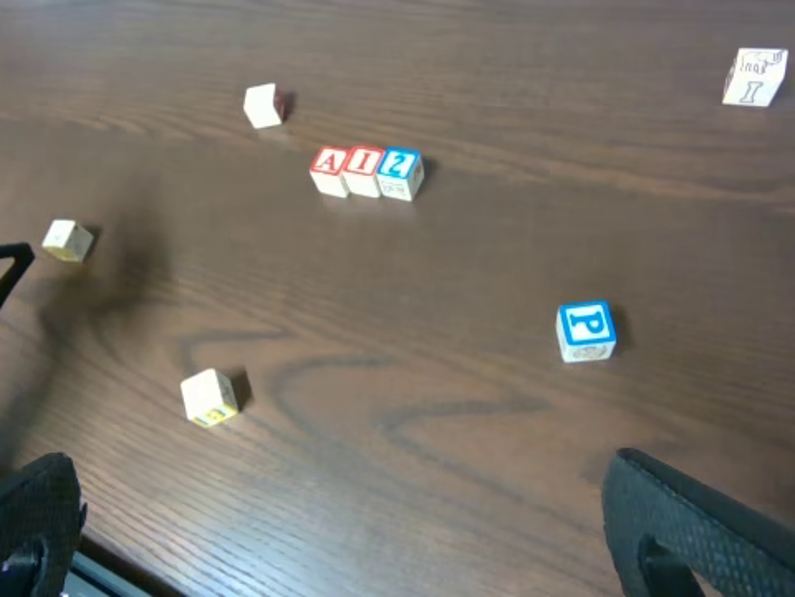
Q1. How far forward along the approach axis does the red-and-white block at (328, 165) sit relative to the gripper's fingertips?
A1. Around 40.2 centimetres forward.

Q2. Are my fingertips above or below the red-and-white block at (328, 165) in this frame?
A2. The fingertips appear below the red-and-white block at (328, 165) in the frame.

